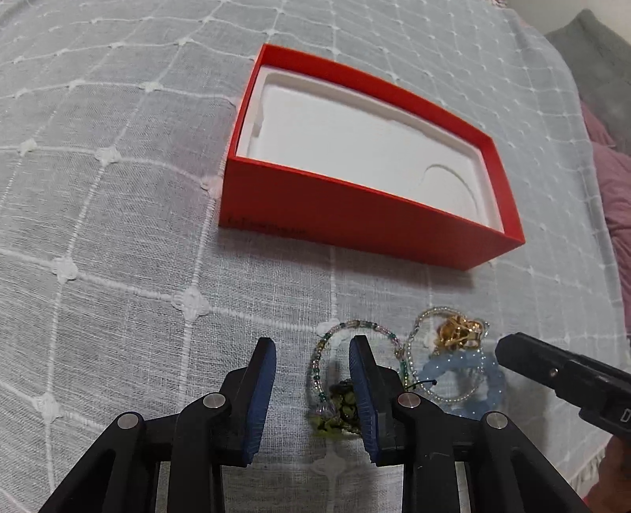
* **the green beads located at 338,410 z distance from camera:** 11.9 centimetres
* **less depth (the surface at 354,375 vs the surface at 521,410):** The surface at 354,375
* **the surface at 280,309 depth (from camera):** 14.1 centimetres
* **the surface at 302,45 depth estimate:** 23.3 centimetres
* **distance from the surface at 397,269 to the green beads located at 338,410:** 9.4 centimetres
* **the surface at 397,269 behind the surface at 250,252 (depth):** 3.1 centimetres
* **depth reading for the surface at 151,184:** 13.6 centimetres
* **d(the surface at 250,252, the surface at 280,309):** 3.3 centimetres
